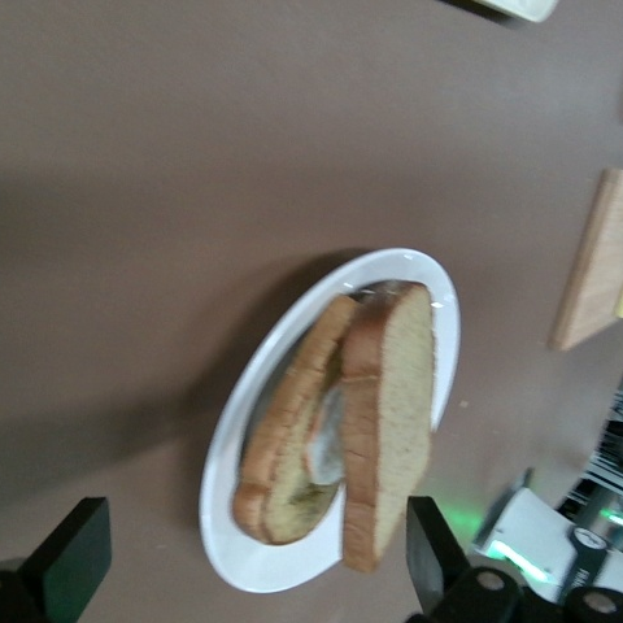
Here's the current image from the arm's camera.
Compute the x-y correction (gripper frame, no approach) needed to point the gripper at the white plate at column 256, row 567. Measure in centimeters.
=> left: 1.0, then down: 9.1
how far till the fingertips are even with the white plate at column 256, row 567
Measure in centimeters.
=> 11.3
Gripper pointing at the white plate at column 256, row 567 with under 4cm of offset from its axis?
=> No.
